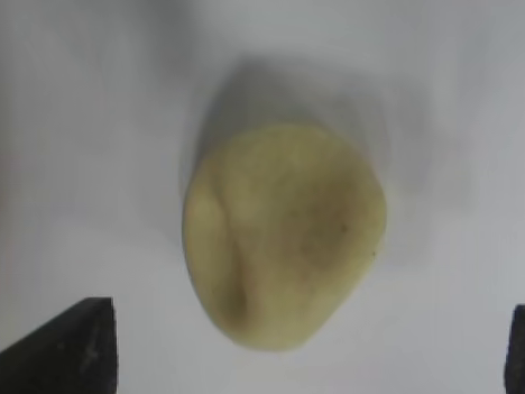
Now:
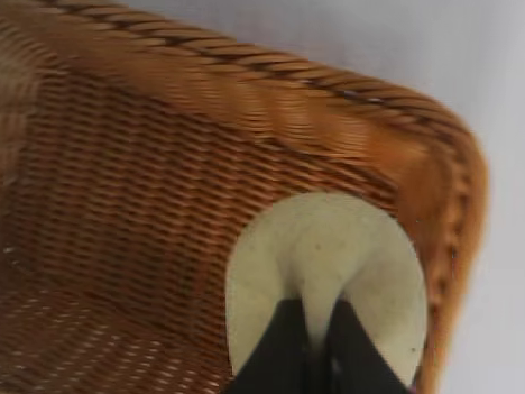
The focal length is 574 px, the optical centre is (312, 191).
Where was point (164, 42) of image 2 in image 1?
out of view
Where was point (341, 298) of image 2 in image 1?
moved
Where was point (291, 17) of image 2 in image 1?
out of view
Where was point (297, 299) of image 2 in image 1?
moved
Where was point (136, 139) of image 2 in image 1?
out of view
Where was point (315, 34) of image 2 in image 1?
out of view
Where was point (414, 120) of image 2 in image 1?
out of view
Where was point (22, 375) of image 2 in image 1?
out of view
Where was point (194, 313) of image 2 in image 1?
out of view
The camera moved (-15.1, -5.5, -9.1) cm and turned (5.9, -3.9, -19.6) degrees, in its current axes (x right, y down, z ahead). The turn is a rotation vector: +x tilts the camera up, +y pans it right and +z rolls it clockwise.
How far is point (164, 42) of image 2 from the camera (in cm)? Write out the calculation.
Same point in image 1: out of view, so can't triangulate
Depth: about 24.0 cm
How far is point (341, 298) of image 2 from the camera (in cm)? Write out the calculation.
Same point in image 1: it moved, so can't triangulate
Depth: about 11.4 cm
